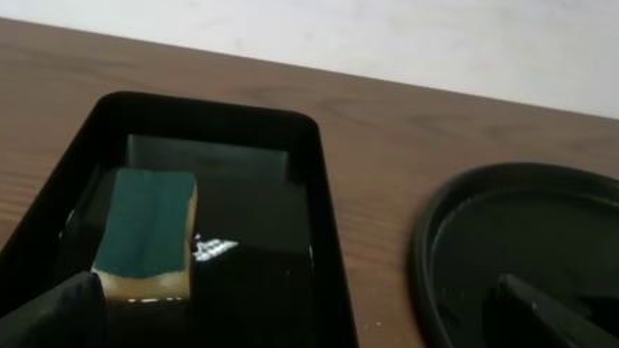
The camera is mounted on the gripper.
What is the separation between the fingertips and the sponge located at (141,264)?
Approx. 21cm.
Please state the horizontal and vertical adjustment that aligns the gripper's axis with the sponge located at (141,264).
Left 9cm, then down 12cm.
